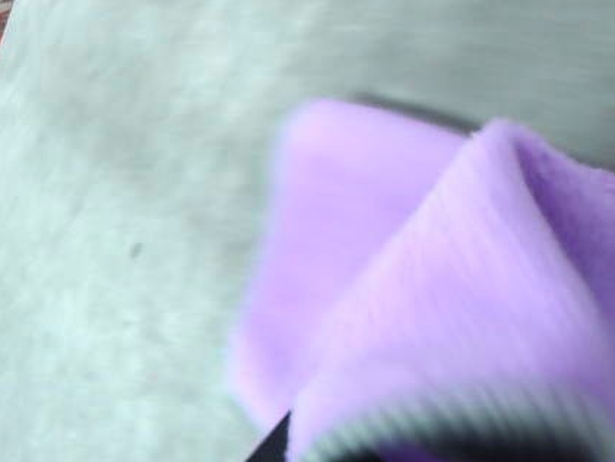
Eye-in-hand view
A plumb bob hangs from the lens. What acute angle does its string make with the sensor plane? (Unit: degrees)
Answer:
about 38 degrees
